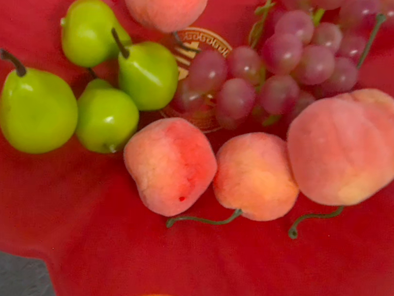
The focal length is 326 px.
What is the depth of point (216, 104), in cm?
15.7
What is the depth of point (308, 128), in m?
0.130
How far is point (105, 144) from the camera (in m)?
0.149
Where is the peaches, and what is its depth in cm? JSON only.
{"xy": [170, 166], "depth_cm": 13.6}
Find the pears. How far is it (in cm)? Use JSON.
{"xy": [36, 107], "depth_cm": 12.2}
